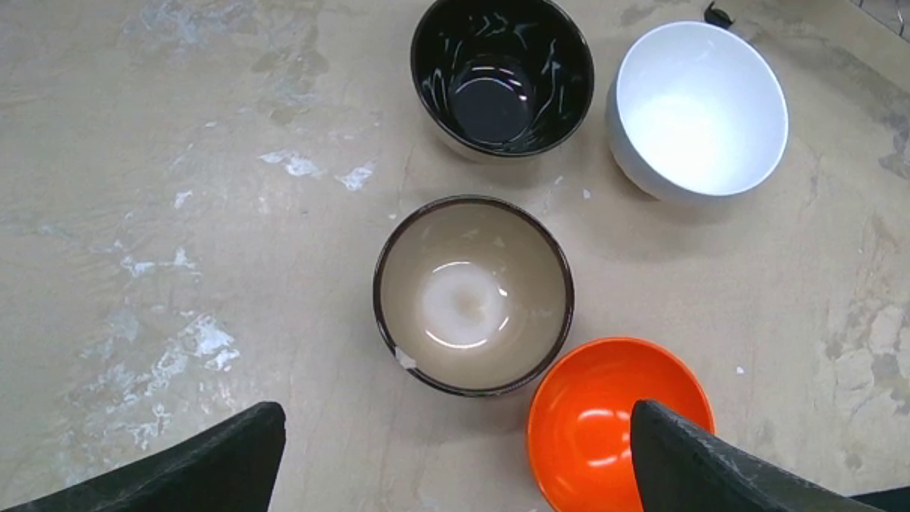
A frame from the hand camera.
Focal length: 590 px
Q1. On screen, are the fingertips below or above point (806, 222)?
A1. Below

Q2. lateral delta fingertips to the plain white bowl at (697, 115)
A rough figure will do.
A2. Right 6 inches

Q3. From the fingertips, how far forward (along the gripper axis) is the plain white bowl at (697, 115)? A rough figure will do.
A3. 12 inches

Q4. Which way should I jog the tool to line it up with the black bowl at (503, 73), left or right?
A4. Right

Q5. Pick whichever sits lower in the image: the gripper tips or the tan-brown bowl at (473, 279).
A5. The gripper tips

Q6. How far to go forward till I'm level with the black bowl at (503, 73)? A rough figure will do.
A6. 12 inches

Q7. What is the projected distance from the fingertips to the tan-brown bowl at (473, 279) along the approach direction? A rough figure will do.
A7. 7 inches

